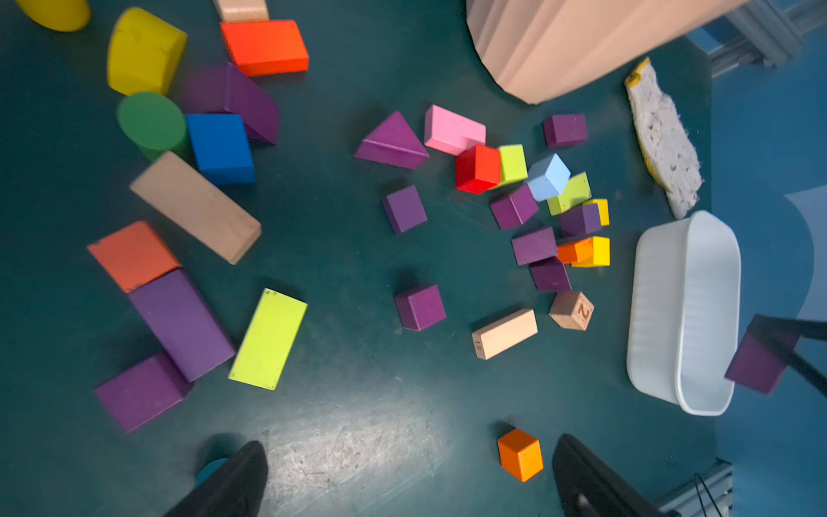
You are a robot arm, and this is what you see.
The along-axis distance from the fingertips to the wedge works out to 181 mm.
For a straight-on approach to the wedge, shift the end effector 13 mm to the left and 76 mm up.
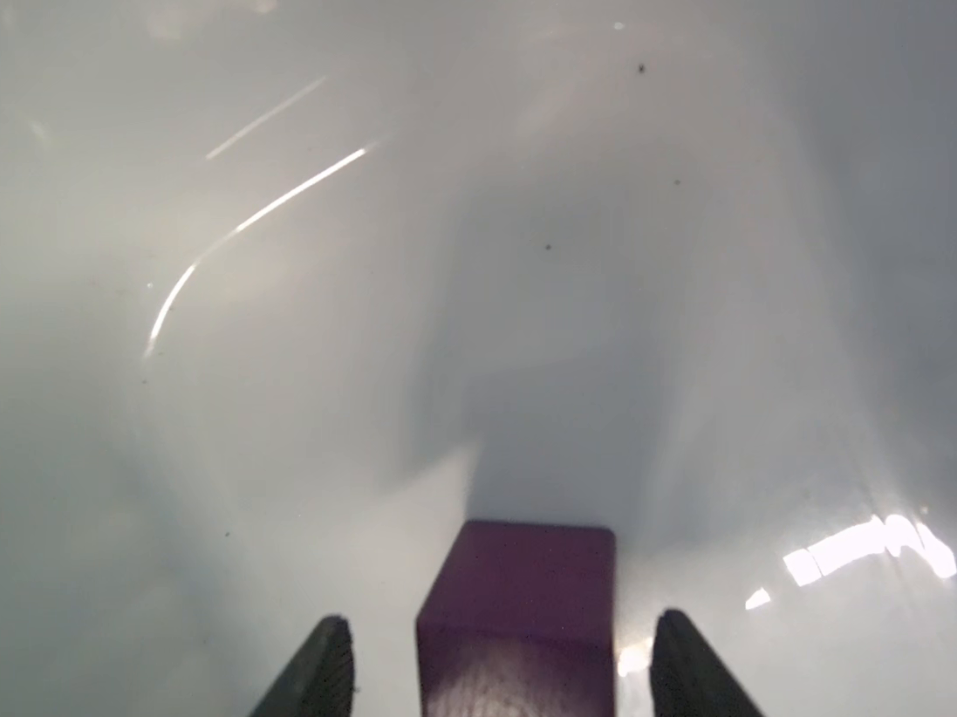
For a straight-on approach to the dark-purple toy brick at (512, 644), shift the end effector 3 mm to the right and 16 mm up.
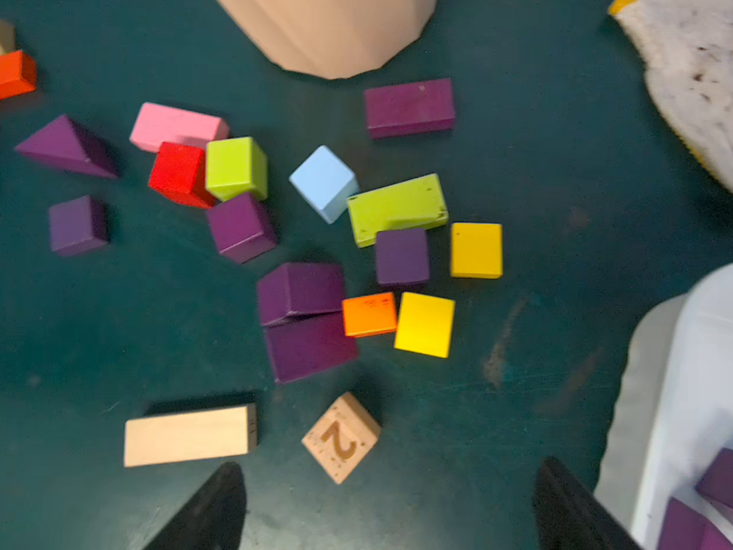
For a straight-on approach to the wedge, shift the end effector 216 mm to the left and 34 mm up.
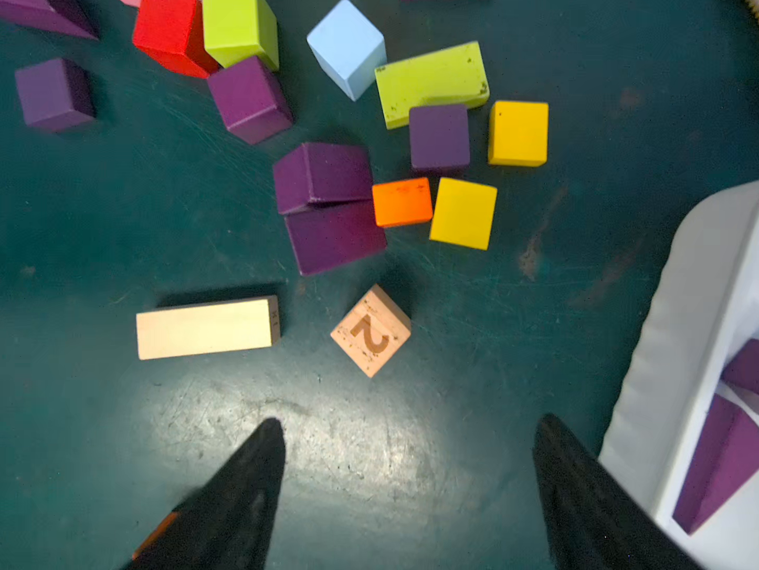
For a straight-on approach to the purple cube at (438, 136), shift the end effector 18 mm to the right and 51 mm up.
